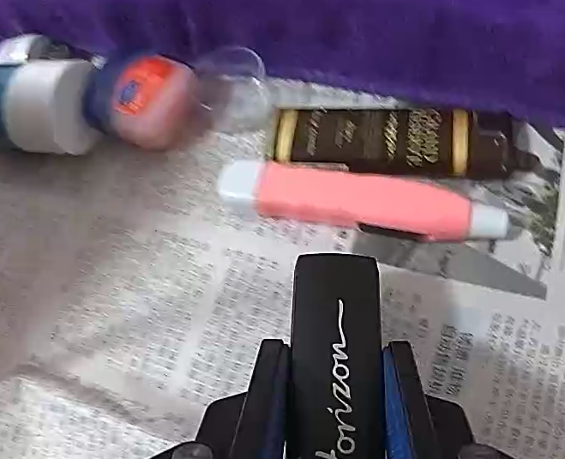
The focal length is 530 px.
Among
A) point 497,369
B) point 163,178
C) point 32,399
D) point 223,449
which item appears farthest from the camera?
point 163,178

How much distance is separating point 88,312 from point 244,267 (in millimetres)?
56

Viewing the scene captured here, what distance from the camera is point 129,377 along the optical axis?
6.04 inches

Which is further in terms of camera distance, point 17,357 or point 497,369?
point 17,357

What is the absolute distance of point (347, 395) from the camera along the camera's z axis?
0.104 meters

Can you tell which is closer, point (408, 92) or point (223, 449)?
point (223, 449)

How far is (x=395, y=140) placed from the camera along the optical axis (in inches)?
6.27

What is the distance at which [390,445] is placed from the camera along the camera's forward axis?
0.302 feet

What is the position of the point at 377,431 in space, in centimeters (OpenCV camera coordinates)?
(1.8, 4.1, 10.0)

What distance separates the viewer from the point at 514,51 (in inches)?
5.48

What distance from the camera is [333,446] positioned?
9.8 centimetres

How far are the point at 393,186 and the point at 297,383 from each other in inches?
2.74

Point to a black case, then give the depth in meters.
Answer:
(334, 411), 0.103 meters

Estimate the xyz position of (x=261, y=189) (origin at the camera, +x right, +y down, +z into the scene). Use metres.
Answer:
(-0.006, -0.012, 0.161)

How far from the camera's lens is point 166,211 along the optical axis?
0.178m

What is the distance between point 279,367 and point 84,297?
0.091 metres

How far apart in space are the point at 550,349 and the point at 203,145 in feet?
0.436

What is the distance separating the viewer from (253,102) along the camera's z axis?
0.619 ft
